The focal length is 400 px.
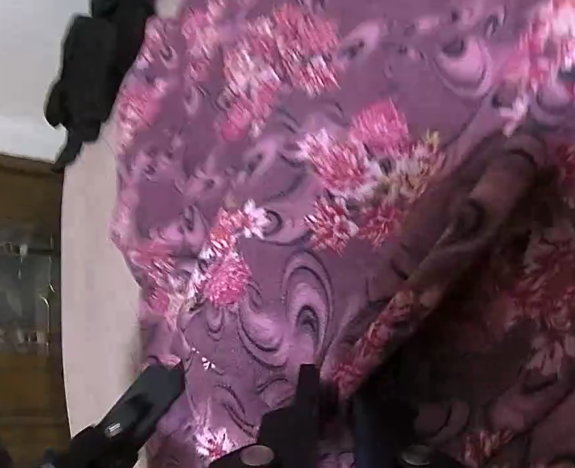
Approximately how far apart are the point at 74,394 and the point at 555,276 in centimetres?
67.1

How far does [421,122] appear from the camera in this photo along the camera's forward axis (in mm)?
125

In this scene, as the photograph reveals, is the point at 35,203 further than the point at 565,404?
Yes

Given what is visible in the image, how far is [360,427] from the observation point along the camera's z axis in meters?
0.09

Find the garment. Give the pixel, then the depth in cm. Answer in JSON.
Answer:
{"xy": [466, 114], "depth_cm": 11.2}

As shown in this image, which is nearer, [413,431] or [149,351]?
[413,431]

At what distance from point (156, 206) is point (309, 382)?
17.6 centimetres

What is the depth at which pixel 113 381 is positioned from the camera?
35.3 centimetres

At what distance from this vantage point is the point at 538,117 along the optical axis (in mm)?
92

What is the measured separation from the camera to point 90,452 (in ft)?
0.42

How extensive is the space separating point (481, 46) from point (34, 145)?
123.9 cm

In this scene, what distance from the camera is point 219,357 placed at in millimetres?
179

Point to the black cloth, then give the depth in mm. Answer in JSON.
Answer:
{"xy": [94, 61], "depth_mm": 461}

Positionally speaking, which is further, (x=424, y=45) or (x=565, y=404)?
(x=424, y=45)

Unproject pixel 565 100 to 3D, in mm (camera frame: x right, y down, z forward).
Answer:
(75, -39, 87)

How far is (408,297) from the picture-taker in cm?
10.5

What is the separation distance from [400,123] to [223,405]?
14.2 cm

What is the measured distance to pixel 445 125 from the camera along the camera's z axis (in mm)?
118

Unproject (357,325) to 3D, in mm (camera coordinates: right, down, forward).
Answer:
(22, 29, 126)
